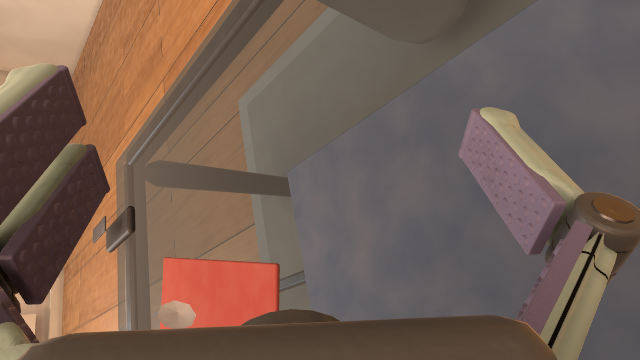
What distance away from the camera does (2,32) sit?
10.511 ft

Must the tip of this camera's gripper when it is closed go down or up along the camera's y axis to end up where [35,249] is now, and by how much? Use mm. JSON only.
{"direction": "down", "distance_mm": 33}

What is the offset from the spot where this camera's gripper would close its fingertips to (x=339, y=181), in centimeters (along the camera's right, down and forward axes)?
(2.7, 1.7, 19.2)

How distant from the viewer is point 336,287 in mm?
314

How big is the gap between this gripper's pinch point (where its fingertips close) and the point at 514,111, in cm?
15.2

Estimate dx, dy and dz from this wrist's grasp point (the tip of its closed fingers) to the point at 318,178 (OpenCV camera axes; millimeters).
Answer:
(10, 14, 211)

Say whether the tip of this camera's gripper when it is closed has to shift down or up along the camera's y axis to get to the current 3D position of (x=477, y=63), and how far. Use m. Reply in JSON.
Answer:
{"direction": "up", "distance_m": 0.055}

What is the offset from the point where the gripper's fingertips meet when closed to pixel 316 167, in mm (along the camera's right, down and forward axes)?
(8, 5, 215)

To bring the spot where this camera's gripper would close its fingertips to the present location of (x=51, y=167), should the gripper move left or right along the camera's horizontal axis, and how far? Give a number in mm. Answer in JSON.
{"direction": "left", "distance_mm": 66}

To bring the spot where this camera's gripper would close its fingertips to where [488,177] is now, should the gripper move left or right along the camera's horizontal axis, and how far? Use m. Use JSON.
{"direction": "right", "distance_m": 0.062}

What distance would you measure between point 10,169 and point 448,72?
23.5 cm

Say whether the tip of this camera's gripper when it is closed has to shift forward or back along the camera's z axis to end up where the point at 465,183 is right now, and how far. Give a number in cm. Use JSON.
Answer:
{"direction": "forward", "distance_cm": 11.0}

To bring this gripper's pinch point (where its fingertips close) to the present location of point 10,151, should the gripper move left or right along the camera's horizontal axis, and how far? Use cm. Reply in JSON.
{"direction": "left", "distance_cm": 5.8}

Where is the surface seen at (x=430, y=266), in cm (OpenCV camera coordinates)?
(7.0, 5.4, 25.4)

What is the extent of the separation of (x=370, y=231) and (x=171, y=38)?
1.88 metres

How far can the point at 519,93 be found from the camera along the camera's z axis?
0.730 ft

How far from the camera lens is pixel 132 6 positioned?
2447 mm

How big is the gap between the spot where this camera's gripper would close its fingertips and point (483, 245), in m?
0.15

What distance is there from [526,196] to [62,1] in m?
3.81

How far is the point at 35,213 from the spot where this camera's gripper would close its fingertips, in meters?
0.07
